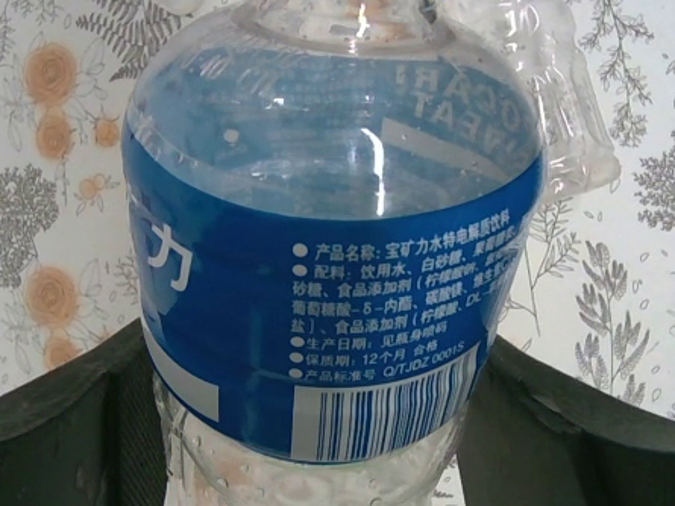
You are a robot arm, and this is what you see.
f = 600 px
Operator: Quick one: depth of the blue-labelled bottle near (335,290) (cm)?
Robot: 6.7
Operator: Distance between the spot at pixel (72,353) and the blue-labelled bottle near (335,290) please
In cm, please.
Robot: 37.1
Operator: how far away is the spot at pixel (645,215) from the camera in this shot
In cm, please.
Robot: 31.5
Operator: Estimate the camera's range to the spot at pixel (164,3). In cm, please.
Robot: 35.6
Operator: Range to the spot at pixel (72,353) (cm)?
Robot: 38.7
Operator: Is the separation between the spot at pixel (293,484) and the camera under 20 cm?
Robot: yes
